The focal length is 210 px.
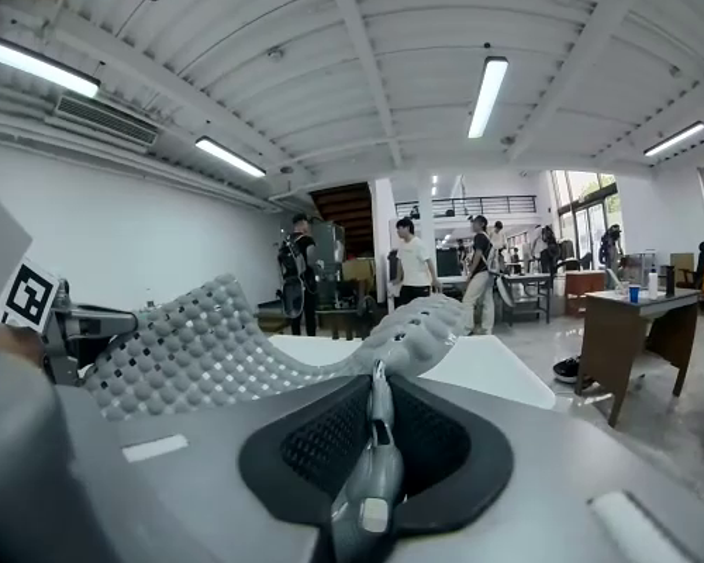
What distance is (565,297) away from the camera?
2.57m

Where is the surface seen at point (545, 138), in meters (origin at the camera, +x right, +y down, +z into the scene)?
(2.780, -2.094, 1.973)

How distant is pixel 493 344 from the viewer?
3.187ft

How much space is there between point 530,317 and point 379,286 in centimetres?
258.2

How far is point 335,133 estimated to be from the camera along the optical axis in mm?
2476

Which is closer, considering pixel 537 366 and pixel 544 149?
pixel 537 366

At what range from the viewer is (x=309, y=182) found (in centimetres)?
366.5

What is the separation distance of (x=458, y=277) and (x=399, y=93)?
101.25 inches

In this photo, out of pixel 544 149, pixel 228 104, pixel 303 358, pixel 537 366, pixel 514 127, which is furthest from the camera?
pixel 544 149

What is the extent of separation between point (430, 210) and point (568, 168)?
101.85 inches

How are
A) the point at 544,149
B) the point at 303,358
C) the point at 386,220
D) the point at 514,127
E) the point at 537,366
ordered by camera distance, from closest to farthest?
the point at 303,358 < the point at 537,366 < the point at 514,127 < the point at 544,149 < the point at 386,220

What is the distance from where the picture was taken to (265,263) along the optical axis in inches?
185.67

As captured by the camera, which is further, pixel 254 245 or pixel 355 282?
pixel 254 245

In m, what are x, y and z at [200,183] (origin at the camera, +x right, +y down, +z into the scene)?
(-2.333, -1.426, 2.764)

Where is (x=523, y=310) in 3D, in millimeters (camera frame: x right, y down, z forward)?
(2600, 486, 2664)

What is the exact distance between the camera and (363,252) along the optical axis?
4.59 metres

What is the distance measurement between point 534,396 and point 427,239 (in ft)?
9.59

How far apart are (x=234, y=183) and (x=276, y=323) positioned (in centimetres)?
271.3

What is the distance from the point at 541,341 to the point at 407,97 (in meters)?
3.21

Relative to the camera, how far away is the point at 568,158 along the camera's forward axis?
2141mm

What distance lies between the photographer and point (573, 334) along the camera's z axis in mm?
1812

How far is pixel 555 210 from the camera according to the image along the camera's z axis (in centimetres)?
372.6

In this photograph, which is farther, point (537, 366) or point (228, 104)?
point (228, 104)
